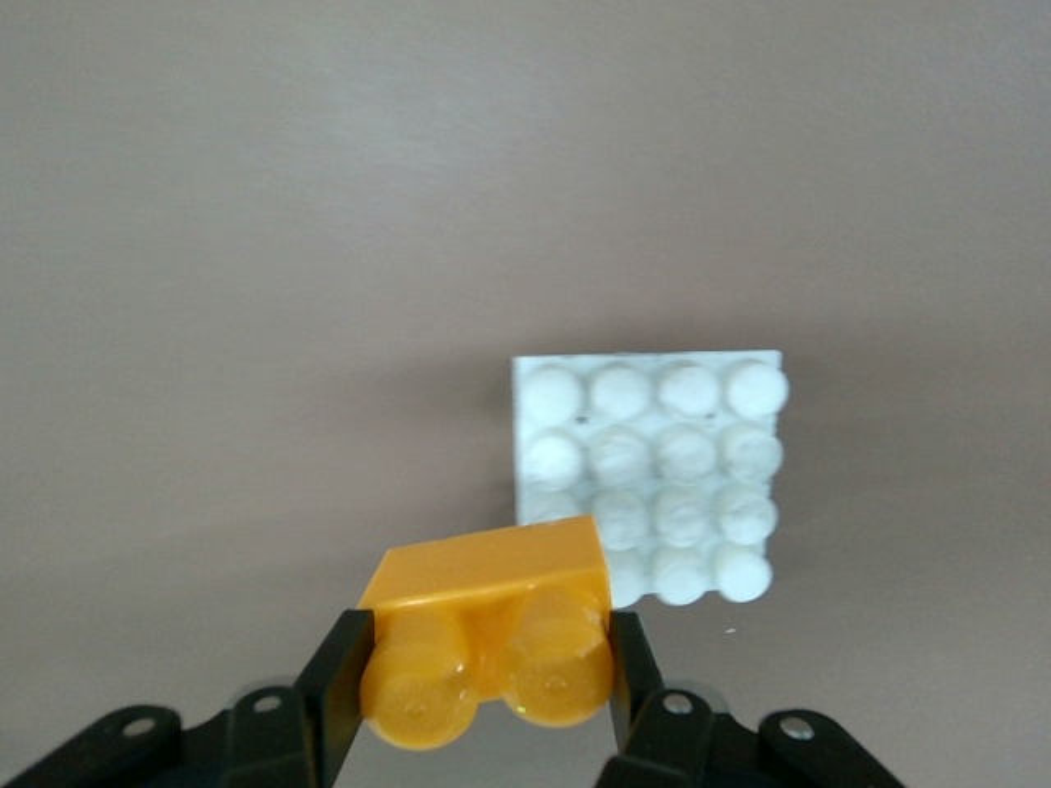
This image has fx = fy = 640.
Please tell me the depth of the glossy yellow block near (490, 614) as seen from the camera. Looks like 15.3 cm.
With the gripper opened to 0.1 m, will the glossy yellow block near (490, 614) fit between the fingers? yes
